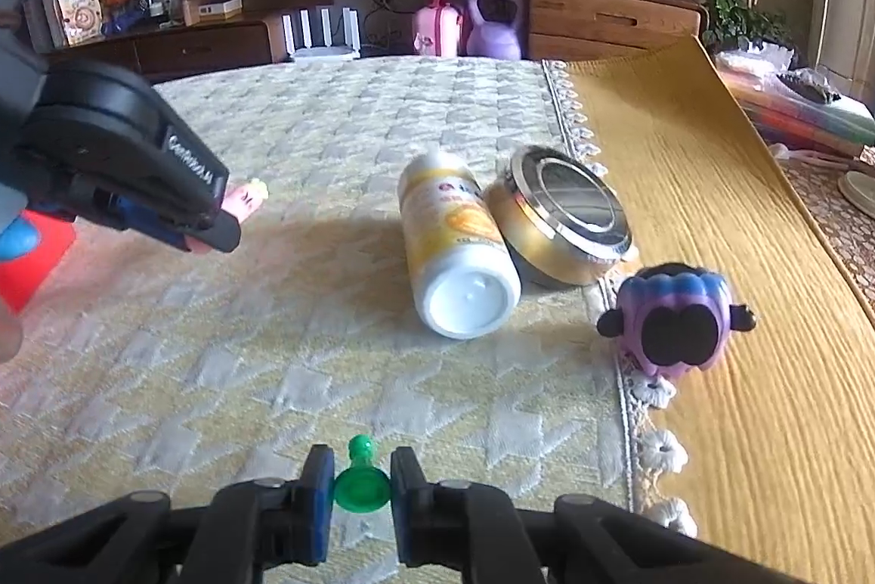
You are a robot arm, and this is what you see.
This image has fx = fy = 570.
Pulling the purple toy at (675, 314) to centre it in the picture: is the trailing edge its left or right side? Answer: right
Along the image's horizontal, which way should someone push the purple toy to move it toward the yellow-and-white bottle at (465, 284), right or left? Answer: left
